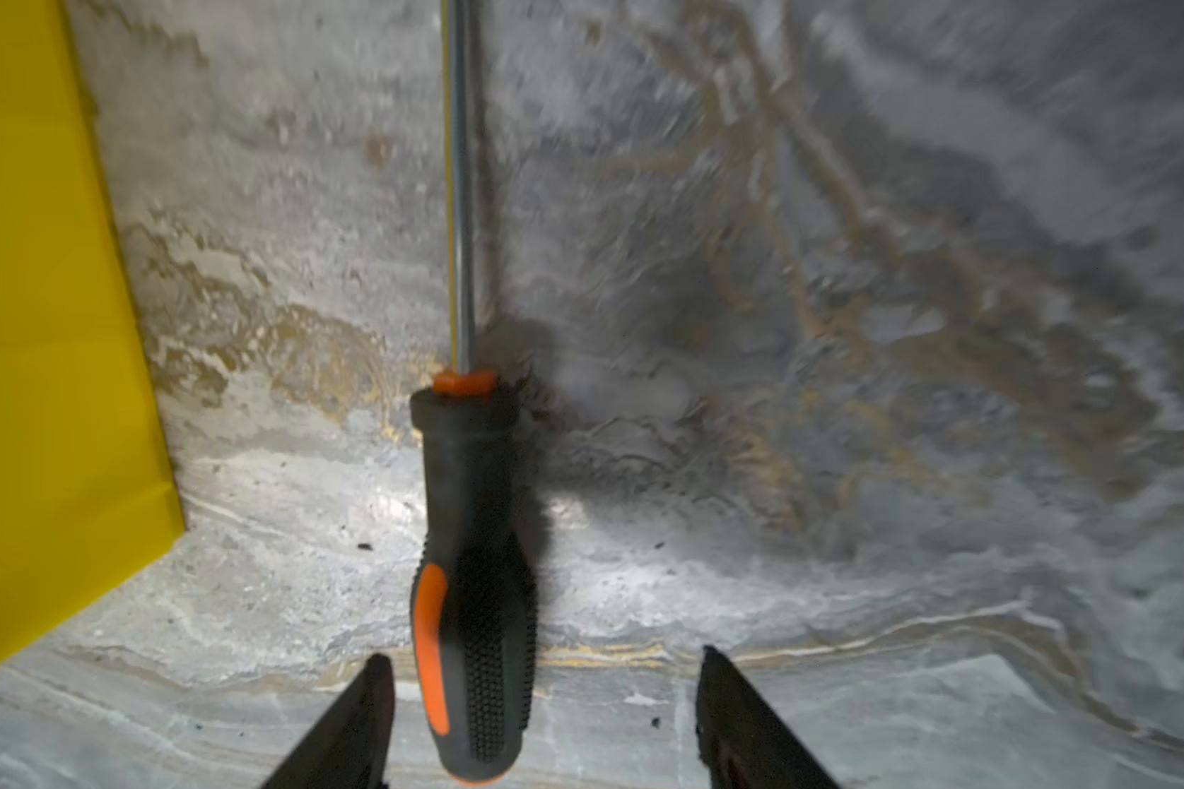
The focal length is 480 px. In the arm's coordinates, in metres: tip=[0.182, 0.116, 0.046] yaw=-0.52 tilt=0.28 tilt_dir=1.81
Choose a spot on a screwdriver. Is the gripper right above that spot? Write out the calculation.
Screwdriver: at (473, 587)
Spot straight below the gripper: (573, 570)
Offset right in the image ≈ -0.018 m
Offset up in the image ≈ 0.010 m, ignoring height (the point only appears below the landing spot because of the viewpoint)
Image right, in the arm's axes = (cos(yaw), sin(yaw)) = (cos(-0.52), sin(-0.52)) = (0.868, -0.497)
Image up, in the arm's axes = (-sin(yaw), cos(yaw)) = (0.497, 0.868)
Move = offset right × image right + offset up × image up = -0.018 × (0.868, -0.497) + 0.010 × (0.497, 0.868) = (-0.011, 0.018) m
Target = tip + move = (0.182, 0.116) + (-0.011, 0.018) = (0.171, 0.134) m
Distance to move = √((-0.011)² + 0.018²) = 0.021 m
Lined up (within 0.02 m)? 0.021 ≥ 0.02, so no
